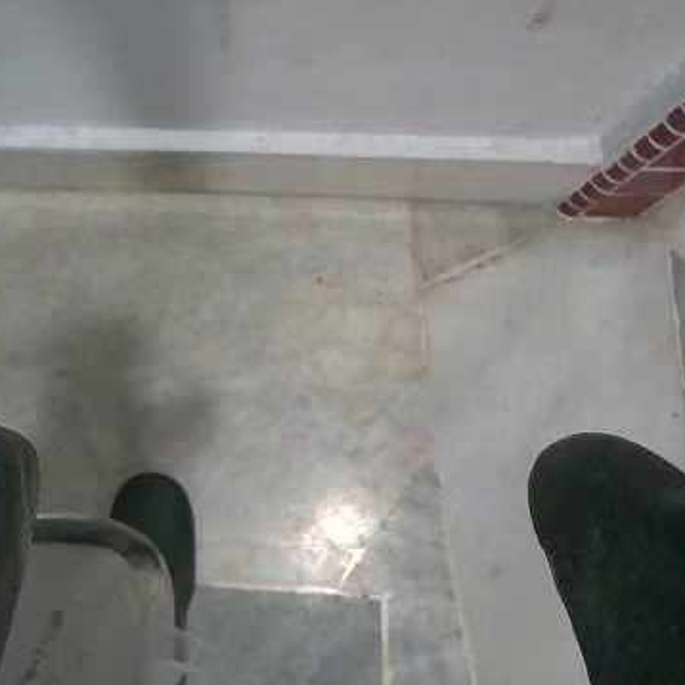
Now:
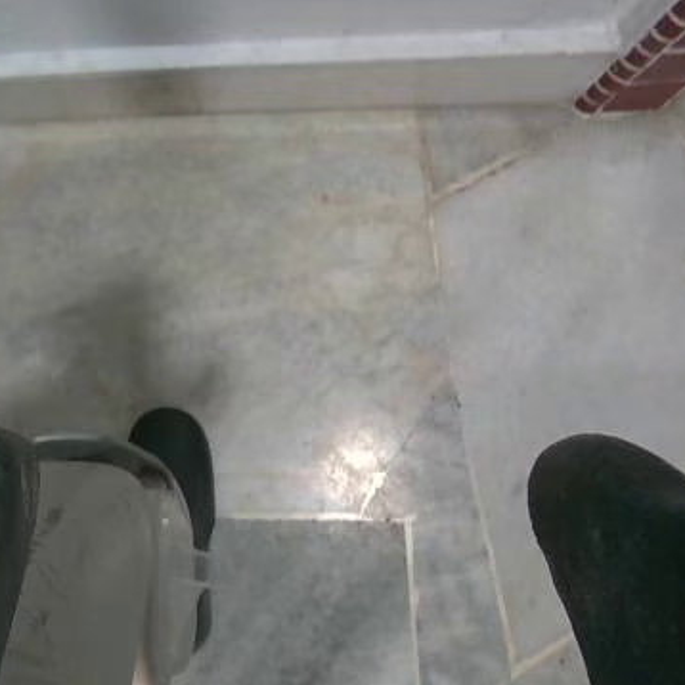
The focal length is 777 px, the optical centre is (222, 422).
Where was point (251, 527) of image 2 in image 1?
[230, 596]
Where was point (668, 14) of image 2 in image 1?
[647, 137]
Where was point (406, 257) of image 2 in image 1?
[394, 340]
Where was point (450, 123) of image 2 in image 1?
[441, 216]
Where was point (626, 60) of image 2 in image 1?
[607, 173]
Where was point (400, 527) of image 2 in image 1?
[377, 604]
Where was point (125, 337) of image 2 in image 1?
[117, 401]
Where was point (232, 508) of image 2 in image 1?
[212, 576]
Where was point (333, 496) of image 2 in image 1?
[313, 570]
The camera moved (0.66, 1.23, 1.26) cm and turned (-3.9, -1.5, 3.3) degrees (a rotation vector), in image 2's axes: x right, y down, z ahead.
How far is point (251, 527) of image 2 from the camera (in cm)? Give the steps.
Match in image 1: (230, 596)
Lens distortion: small
Corrected for the turn = (230, 596) rotated by (3.9, 1.5, -3.3) degrees = (258, 540)
Disparity in y = 540 - 527 = 13 px
Pixels from centre = 540 - 422 = 118 px
Depth = (focal length × move down - pixels from centre × move ahead) / disparity = (777 × 1.23 - 118 × 1.26) / 13 = (955.71 - 148.68) / 13 = 807.03 / 13 = 62.1 cm
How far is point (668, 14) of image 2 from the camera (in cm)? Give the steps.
Match in image 1: (647, 137)
Lens distortion: small
Corrected for the turn = (647, 137) rotated by (3.9, 1.5, -3.3) degrees = (667, 45)
Disparity in y = 45 - 14 = 31 px
Pixels from centre = 45 - 422 = -377 px
Depth = (focal length × move down - pixels from centre × move ahead) / disparity = (777 × 1.23 - (-377) × 1.26) / 31 = (955.71 - (-475.02)) / 31 = 1430.73 / 31 = 46.2 cm
